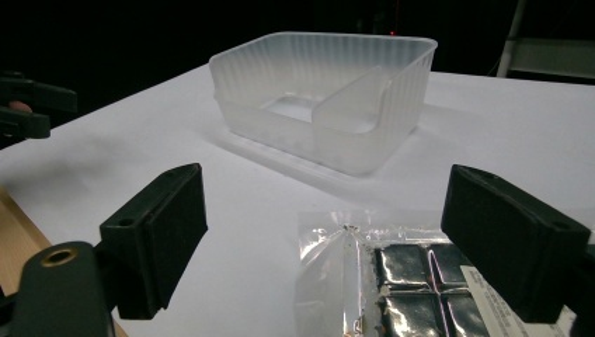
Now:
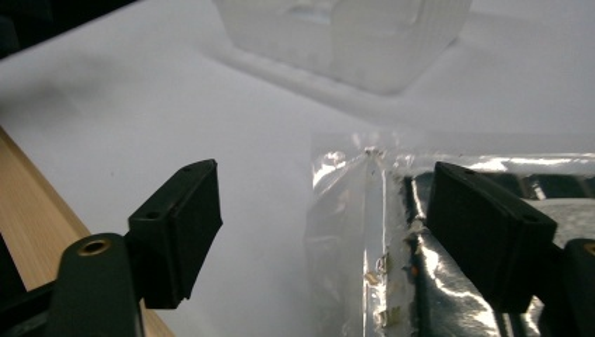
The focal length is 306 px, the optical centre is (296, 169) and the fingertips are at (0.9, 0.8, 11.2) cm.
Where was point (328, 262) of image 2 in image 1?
[313, 324]
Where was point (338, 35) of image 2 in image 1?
[319, 130]
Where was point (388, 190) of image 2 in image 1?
[361, 260]
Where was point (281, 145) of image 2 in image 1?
[272, 222]
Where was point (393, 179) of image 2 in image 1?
[366, 250]
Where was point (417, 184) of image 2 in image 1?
[385, 255]
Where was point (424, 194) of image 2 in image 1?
[391, 263]
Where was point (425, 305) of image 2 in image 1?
out of view
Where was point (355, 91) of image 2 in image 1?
[334, 173]
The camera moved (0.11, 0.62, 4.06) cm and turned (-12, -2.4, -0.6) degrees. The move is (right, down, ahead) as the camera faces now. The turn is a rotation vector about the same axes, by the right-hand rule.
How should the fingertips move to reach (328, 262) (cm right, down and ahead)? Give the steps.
Same point in image 1: (313, 324)
Lens distortion: small, but there's too little parallax to triangulate reliably
Depth by eye ≈ 16.0 cm
Right of the camera = (x - centre x) × depth / focal length = (328 - 296) × 16.0 / 306 = 1.7 cm
Down from the camera = (y - centre y) × depth / focal length = (262 - 169) × 16.0 / 306 = 4.9 cm
Offset = (right, down, depth) - fingertips = (1.7, 4.9, 16.0) - (0.9, 0.8, 11.2) = (0.8, 4.1, 4.8) cm
Is that point where the fingertips would close? no
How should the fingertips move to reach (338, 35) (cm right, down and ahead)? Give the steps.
Same point in image 1: (319, 130)
Lens distortion: small
Without the rotation = (319, 130) rotated by (12, 2.4, 0.6) degrees = (334, 62)
Shift in y = 62 - 35 = 27 px
Pixels from centre = 62 - 169 = -107 px
Depth = (focal length × move down - pixels from centre × move ahead) / shift = (306 × 0.62 - (-107) × 4.06) / 27 = (189.72 - (-434.42)) / 27 = 624.14 / 27 = 23.1 cm
Right of the camera = (x - centre x) × depth / focal length = (338 - 296) × 23.1 / 306 = 3.2 cm
Down from the camera = (y - centre y) × depth / focal length = (35 - 169) × 23.1 / 306 = -10.1 cm
Offset = (right, down, depth) - fingertips = (3.2, -10.1, 23.1) - (0.9, 0.8, 11.2) = (2.3, -10.9, 11.9) cm
Is that point where the fingertips would close? no
